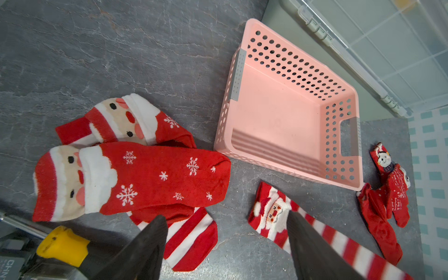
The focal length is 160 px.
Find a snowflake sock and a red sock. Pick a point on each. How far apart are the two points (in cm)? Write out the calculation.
Snowflake sock: at (126, 119), depth ≈ 20.2 cm
Red sock: at (134, 176), depth ≈ 19.0 cm
Offset in the image plane ≈ 6.9 cm
Depth offset = 20.2 − 19.0 = 1.2 cm
Total distance = √(offset in the image plane² + depth offset²) = √(6.9² + 1.2²) = 7.0 cm
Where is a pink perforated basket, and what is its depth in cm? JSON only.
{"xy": [288, 102], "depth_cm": 36.3}
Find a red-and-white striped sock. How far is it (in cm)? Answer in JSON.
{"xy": [192, 237], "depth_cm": 22.8}
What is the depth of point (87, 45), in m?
0.221
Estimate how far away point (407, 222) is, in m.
0.493
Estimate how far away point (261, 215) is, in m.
0.274
